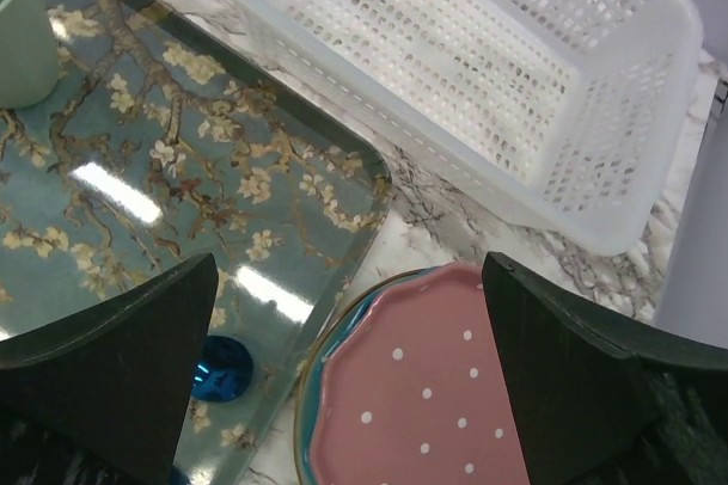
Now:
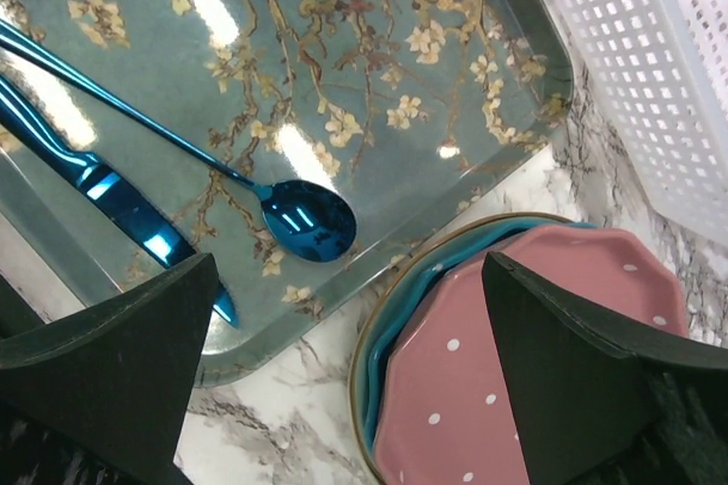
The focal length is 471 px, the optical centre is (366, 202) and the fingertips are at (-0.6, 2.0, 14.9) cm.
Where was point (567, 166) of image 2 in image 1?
[419, 222]
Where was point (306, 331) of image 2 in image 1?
[249, 462]
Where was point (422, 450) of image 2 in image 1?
out of view
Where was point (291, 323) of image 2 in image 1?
[236, 462]
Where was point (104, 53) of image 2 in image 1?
out of view
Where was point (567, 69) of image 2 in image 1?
[375, 154]
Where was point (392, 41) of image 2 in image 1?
[227, 197]
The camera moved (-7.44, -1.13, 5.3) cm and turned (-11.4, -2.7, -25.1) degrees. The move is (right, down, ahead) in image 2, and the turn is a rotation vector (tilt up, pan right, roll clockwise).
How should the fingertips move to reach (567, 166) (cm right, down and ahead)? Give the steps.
Same point in image 1: (419, 222)
Lens distortion: small
Corrected for the turn = (419, 222) rotated by (11.4, 2.7, 25.1) degrees = (448, 156)
Shift in x = 448 - 567 = -119 px
Pixels from centre = 448 - 366 = 82 px
Depth = (focal length × move right - pixels from centre × move ahead) / shift = (471 × (-7.44) - 82 × 5.3) / (-119) = (-3504.24 - 434.6) / (-119) = -3938.84 / (-119) = 33.1 cm
Right of the camera = (x - centre x) × depth / focal length = (567 - 366) × 33.1 / 471 = 14.1 cm
Down from the camera = (y - centre y) × depth / focal length = (166 - 202) × 33.1 / 471 = -2.5 cm
Offset = (right, down, depth) - fingertips = (14.1, -2.5, 33.1) - (-0.6, 2.0, 14.9) = (14.7, -4.5, 18.2) cm
Would the fingertips close on that exact spot? no
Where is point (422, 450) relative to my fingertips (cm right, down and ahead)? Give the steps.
Same point in image 1: out of view, so can't triangulate
Depth by eye ≈ 25.3 cm
Right of the camera ≈ 3.0 cm
Down from the camera ≈ 13.5 cm
Offset = (right, down, depth) - fingertips = (3.0, 13.5, 25.3) - (-0.6, 2.0, 14.9) = (3.6, 11.5, 10.4) cm
Would the fingertips close on that exact spot? no
